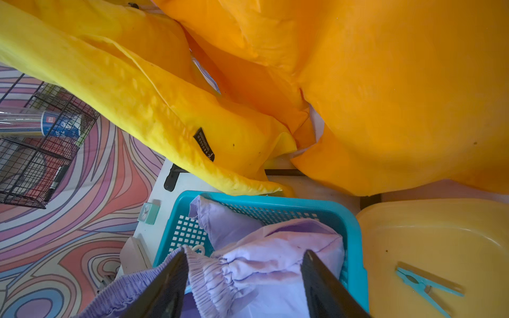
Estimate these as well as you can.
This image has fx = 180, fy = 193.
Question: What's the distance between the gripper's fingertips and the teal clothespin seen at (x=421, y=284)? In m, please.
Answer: ~0.263 meters

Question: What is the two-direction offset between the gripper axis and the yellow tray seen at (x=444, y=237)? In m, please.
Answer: 0.252 meters right, 0.097 meters down

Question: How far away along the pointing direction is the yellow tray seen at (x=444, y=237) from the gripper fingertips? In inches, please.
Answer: ~4.0 inches

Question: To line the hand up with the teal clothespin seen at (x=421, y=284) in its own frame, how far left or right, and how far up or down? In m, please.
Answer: 0.214 meters right, 0.136 meters down

